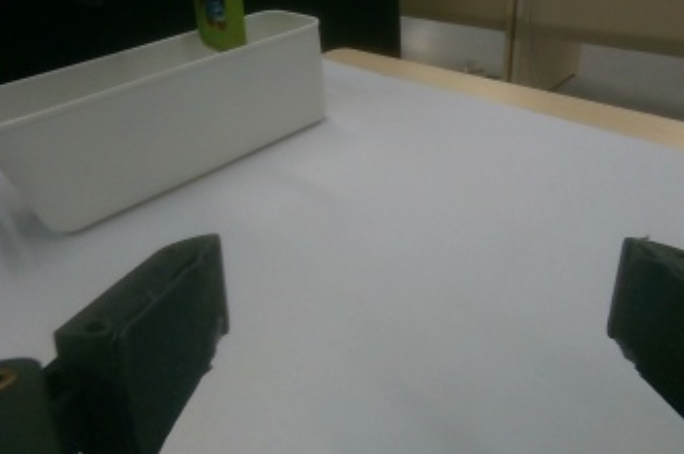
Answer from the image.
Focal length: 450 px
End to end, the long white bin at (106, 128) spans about 254 millimeters.
